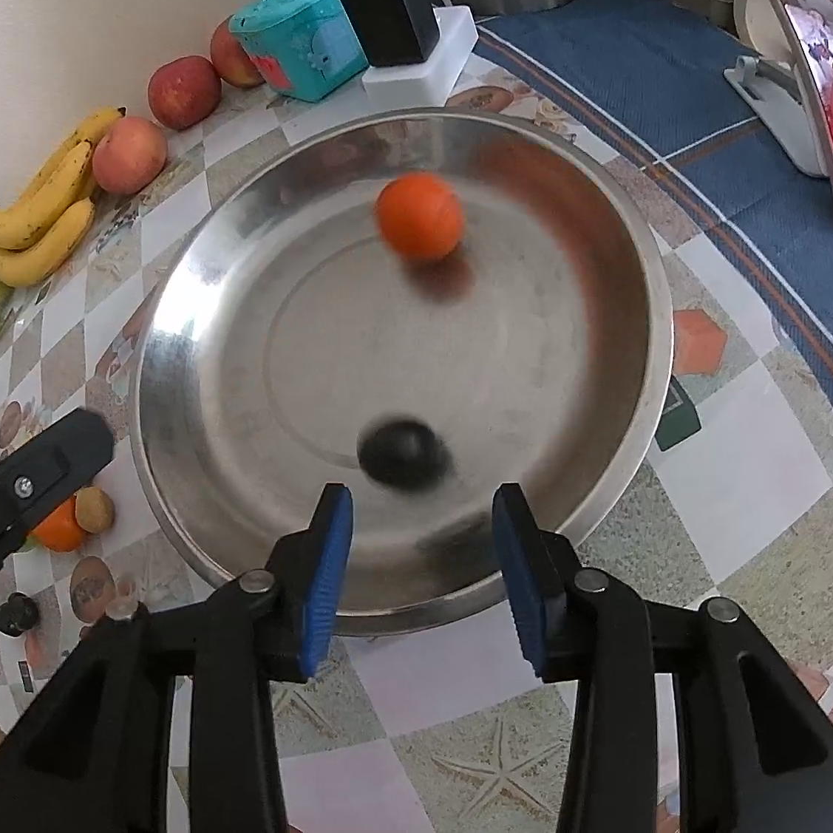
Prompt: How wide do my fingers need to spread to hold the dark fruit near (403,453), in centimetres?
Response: 3.5 centimetres

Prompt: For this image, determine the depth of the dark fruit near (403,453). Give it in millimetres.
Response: 175 millimetres

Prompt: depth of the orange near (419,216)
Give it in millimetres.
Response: 175 millimetres

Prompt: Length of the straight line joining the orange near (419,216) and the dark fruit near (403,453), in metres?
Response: 0.095 metres

